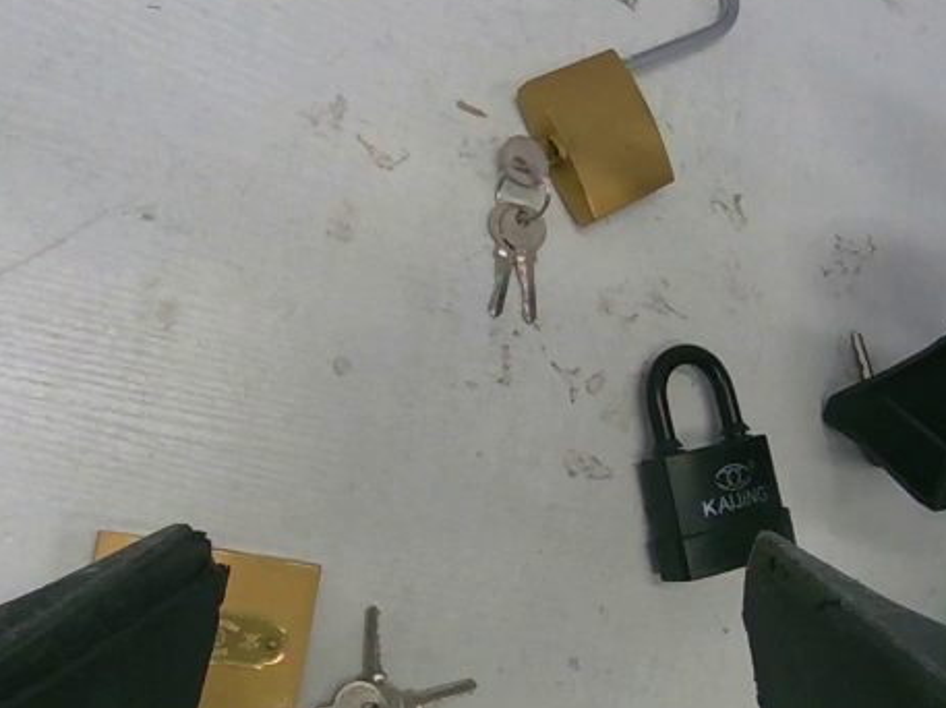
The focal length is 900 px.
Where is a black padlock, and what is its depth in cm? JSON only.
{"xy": [713, 504], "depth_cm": 33.7}
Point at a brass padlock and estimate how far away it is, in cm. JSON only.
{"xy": [584, 110], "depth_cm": 33.5}
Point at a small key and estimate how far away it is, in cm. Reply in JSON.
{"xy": [518, 226], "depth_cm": 33.5}
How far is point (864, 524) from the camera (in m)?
0.41
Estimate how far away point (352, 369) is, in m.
0.31
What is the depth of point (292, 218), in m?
0.30
